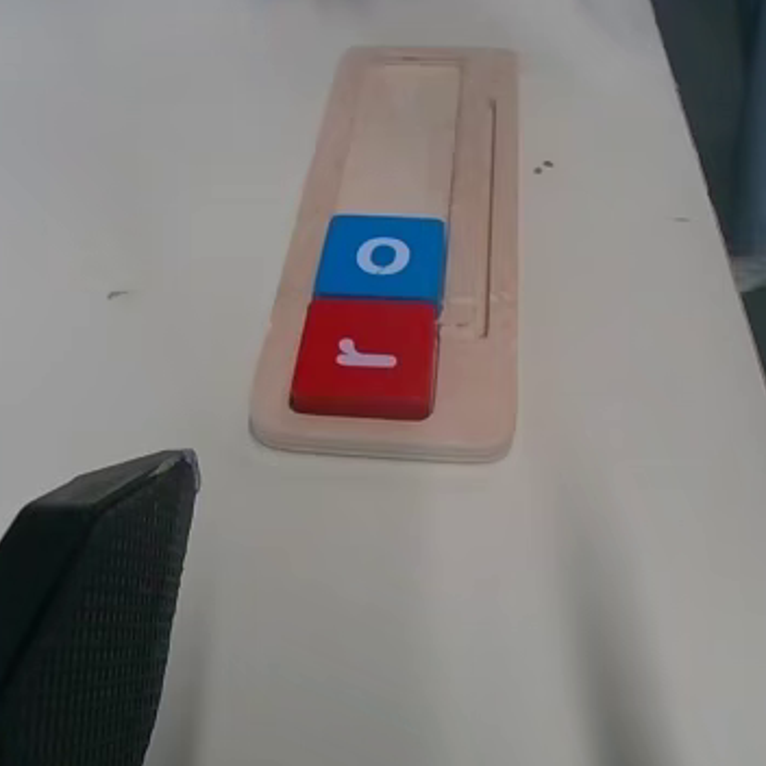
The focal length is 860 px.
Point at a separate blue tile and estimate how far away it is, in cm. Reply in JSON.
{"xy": [379, 255], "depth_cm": 21.8}
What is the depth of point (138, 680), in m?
0.083
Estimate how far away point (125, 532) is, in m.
0.082
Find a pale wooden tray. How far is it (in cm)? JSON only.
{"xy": [416, 136], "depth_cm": 26.6}
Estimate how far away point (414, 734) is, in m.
0.153
